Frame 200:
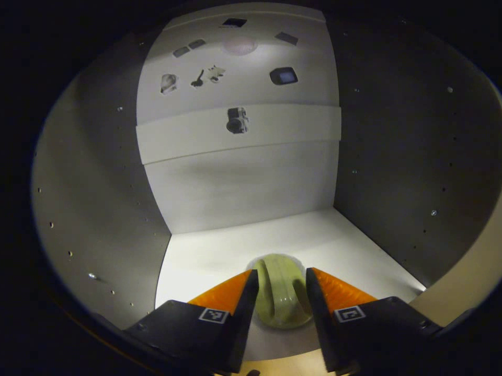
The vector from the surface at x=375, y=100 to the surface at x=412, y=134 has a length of 8.6 centimetres.
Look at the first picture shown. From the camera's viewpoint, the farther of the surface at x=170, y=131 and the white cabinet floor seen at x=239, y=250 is the white cabinet floor seen at x=239, y=250.
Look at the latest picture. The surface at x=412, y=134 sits 12.5 centimetres from the camera.
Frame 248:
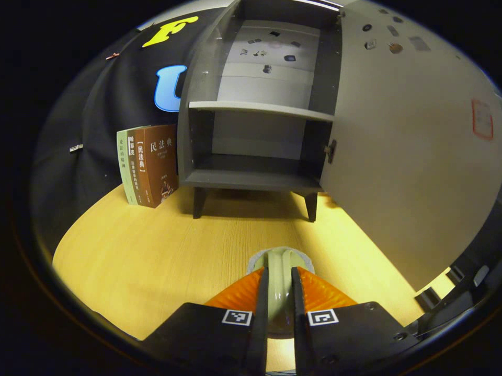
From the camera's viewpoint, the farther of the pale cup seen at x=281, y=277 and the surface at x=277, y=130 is the surface at x=277, y=130.
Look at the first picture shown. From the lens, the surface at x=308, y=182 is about 32.7 centimetres away.
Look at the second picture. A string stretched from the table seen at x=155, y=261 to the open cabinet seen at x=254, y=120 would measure 57.6 centimetres.
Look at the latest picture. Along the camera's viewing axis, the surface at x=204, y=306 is 6.5 centimetres out.
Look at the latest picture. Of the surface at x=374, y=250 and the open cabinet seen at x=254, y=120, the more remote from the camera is the open cabinet seen at x=254, y=120.
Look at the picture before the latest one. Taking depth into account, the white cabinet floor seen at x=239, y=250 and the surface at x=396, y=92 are 38.2 centimetres apart.
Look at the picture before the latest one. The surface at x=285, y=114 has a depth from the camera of 25.0 centimetres.
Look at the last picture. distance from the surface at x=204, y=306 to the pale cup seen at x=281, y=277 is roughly 6.5 centimetres
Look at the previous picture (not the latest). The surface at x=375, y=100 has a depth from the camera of 16.5 centimetres.
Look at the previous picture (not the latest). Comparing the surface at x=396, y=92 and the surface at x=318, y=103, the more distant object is the surface at x=318, y=103.
